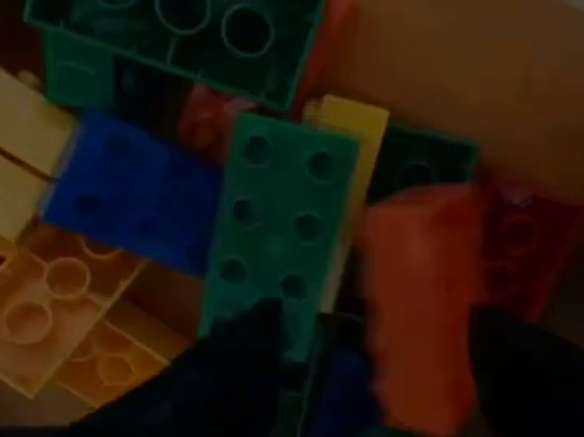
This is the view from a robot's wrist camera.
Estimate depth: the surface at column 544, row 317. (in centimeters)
Around 16.9 centimeters
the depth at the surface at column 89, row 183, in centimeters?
Around 14.5 centimeters
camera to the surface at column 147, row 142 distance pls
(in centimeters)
Around 14.4 centimeters
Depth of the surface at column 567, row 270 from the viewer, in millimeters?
Around 169 millimeters
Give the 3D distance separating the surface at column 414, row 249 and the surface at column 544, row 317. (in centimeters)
Around 6.7 centimeters
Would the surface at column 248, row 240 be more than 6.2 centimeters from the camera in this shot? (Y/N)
Y
